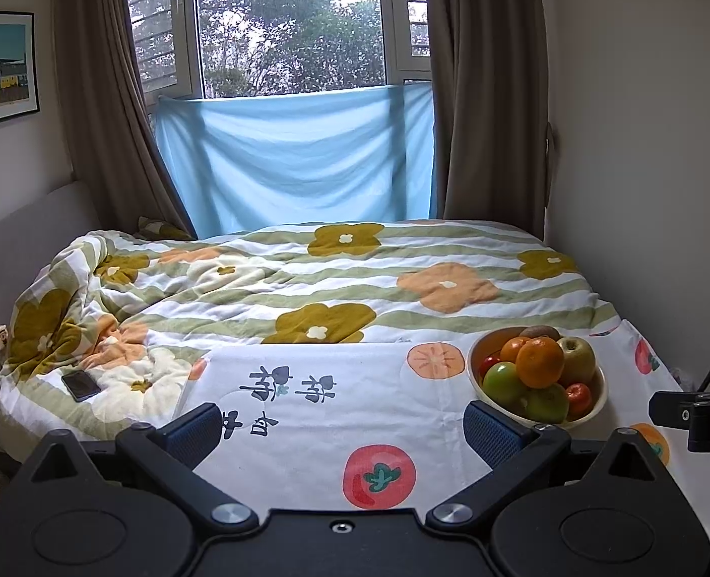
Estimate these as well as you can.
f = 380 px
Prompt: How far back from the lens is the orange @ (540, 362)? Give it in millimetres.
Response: 368 millimetres.

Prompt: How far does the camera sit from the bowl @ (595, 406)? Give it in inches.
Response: The camera is 14.6 inches from the bowl @ (595, 406).

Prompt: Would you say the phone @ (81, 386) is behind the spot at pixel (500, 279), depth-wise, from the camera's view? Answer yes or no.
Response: No

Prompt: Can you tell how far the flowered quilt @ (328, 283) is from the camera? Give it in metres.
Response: 1.112 metres or so.

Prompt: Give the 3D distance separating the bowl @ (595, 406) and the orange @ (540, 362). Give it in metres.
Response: 0.110 metres or so.

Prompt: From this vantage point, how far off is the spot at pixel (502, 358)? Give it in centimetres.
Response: I'd say 46.1 centimetres.

